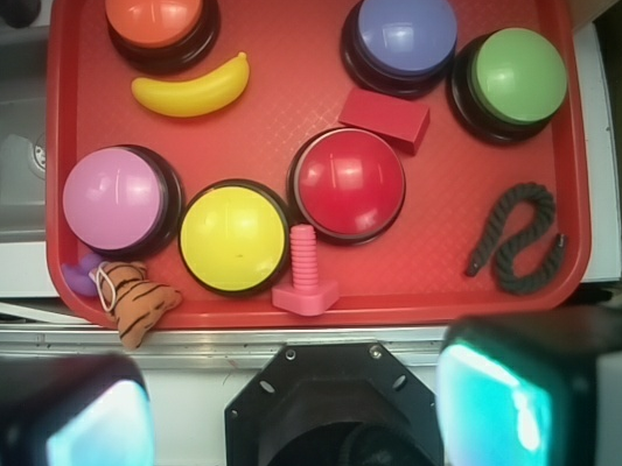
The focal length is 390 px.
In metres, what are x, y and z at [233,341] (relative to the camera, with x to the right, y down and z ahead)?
(-0.056, 0.079, 0.277)

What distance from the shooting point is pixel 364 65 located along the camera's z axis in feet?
0.92

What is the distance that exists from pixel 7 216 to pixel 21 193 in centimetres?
2.1

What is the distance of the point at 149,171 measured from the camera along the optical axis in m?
0.26

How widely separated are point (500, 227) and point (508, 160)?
55mm

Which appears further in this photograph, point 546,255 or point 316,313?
point 546,255

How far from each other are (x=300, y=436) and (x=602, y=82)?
1.200ft

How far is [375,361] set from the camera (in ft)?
0.87

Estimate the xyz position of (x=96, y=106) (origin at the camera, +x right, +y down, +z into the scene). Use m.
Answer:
(-0.167, -0.099, 0.289)

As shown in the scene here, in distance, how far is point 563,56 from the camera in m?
0.30

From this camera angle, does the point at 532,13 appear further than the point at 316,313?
Yes

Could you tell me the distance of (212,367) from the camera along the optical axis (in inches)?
10.91

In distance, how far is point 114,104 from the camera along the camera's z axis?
0.29m

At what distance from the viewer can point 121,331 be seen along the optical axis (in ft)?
0.80

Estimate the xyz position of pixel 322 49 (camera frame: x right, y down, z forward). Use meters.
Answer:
(0.009, -0.143, 0.299)

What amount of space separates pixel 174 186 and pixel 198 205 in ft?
0.11

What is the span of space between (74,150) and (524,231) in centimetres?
35.1

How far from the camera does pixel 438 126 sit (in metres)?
0.30

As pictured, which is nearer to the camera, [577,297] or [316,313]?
[316,313]

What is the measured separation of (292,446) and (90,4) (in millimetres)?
357

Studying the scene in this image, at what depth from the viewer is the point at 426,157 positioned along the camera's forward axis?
29.5cm
